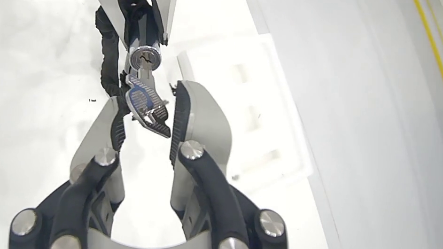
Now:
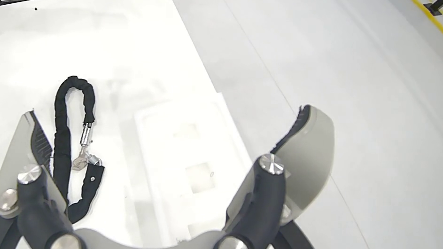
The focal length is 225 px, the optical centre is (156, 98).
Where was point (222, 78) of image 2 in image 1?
hidden
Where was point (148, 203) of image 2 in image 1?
hidden
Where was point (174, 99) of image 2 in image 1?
[216, 36]
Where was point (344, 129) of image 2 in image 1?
[314, 68]
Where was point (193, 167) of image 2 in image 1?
[242, 109]
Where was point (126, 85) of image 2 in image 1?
hidden
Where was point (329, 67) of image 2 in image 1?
[311, 7]
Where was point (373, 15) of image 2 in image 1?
out of view
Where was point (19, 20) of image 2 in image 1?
out of view
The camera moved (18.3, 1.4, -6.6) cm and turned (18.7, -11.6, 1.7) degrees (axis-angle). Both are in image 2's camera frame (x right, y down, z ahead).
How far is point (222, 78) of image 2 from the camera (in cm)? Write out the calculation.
Match in image 1: hidden, so can't triangulate
Estimated depth ≈ 127.6 cm
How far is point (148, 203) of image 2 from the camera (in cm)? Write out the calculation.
Match in image 1: hidden, so can't triangulate
Estimated depth ≈ 42.6 cm
